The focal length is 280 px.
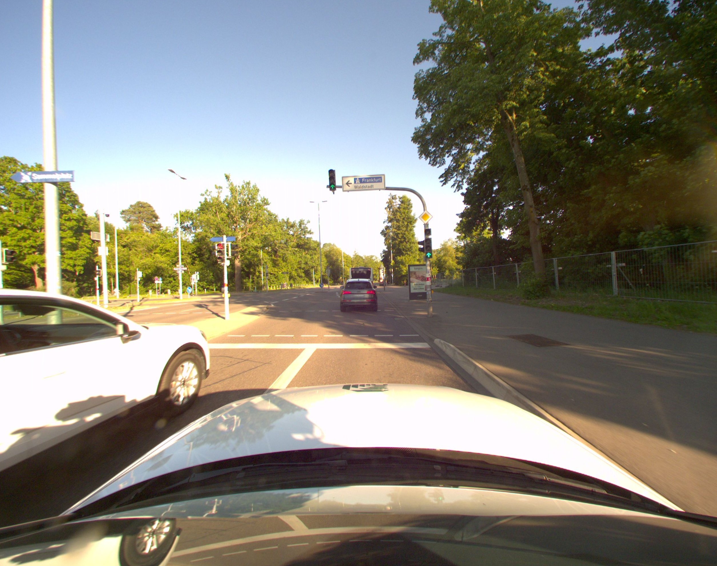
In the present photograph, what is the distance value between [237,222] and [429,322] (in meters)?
39.2

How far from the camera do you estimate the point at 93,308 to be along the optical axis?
95.3 inches

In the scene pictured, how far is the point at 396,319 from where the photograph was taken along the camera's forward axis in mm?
11089

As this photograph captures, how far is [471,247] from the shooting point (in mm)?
30197

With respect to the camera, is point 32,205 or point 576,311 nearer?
point 576,311

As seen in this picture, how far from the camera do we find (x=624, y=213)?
39.3ft

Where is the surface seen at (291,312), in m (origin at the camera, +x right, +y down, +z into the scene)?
(-3.40, 1.46, 14.14)

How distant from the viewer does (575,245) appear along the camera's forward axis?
14.8 m

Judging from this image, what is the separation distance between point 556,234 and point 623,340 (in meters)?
14.1

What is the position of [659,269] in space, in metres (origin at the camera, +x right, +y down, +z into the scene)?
(13.27, -0.58, 12.04)

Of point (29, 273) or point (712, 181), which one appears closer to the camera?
point (712, 181)

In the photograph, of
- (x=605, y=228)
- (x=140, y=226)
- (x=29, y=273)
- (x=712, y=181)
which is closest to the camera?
(x=712, y=181)

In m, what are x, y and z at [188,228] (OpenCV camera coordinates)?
(-41.20, -12.97, 67.24)

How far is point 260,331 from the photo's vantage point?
28.1 ft

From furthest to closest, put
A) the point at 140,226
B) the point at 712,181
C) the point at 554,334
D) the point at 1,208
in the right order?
the point at 140,226
the point at 1,208
the point at 712,181
the point at 554,334

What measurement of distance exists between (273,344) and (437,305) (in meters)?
10.0

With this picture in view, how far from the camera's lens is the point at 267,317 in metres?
11.9

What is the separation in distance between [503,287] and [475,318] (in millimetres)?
12706

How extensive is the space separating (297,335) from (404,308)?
8066mm

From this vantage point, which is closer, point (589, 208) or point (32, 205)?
point (589, 208)

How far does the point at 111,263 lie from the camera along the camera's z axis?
50.0 m

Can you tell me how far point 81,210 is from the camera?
45486 millimetres

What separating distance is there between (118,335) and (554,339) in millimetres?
6963
